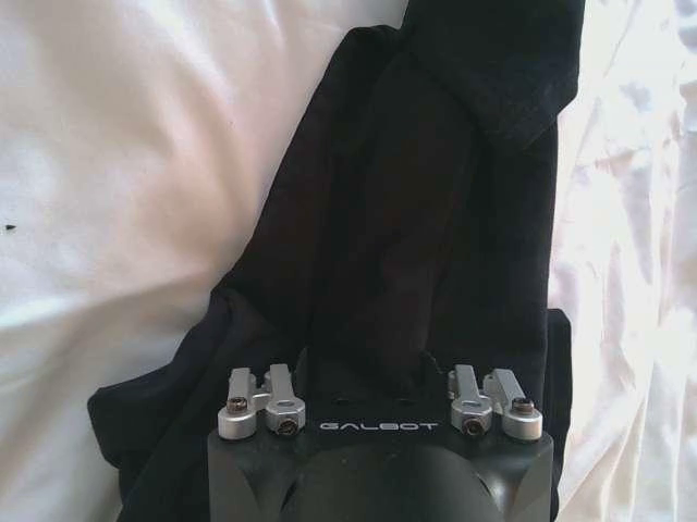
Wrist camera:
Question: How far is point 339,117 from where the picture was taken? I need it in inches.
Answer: Roughly 8.0 in

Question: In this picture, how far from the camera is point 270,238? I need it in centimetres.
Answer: Roughly 19.1 cm

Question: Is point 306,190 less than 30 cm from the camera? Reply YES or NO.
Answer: YES

